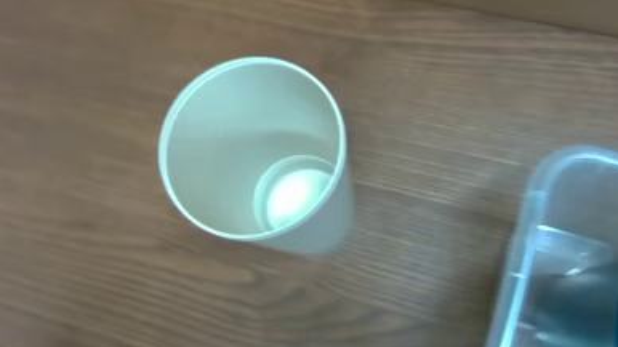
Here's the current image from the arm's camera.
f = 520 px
Distance of point (476, 163) relative to point (79, 330) (millimeters)?
Answer: 342
Distance of point (42, 128) from the lens (millimeters)?
Answer: 473
Depth estimate for point (247, 319), please. Use millimeters.
Answer: 398
i need the depth for point (476, 42)
Use millimeters.
Answer: 426
From where this photo was taken, how far away is point (476, 163) (millimeters)?
Answer: 400
